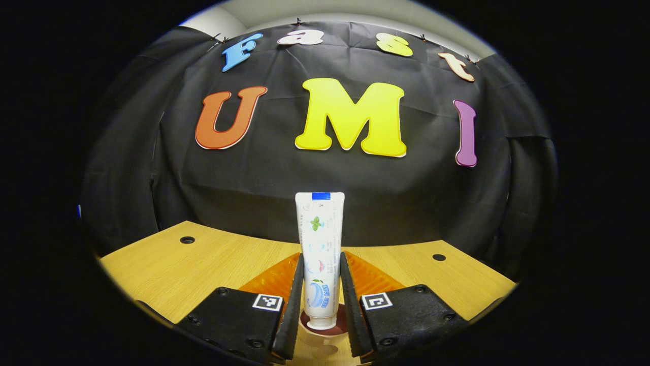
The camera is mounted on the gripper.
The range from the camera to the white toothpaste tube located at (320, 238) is 11.7 cm.
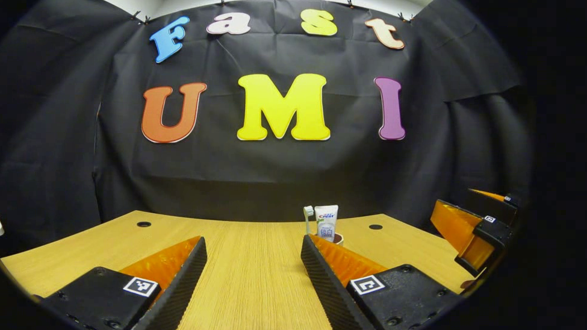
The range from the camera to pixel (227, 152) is 48.6 cm.
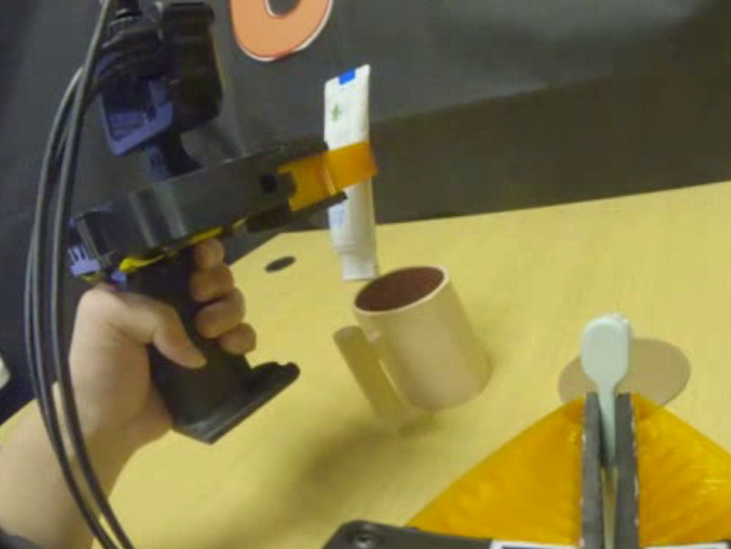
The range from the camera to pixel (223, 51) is 103.3 cm.
